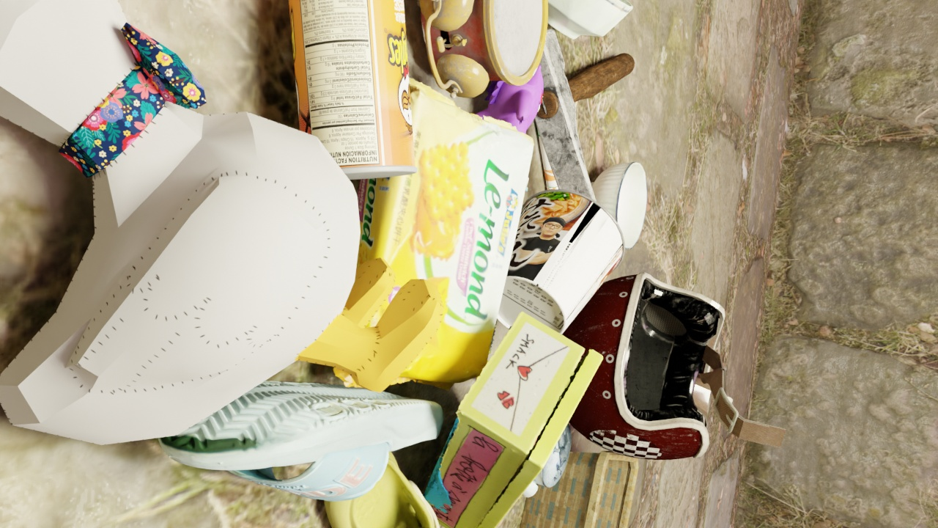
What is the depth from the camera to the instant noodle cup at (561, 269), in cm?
69.9
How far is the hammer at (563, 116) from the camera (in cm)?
82.7
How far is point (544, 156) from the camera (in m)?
0.79
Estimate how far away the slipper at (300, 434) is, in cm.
47.1
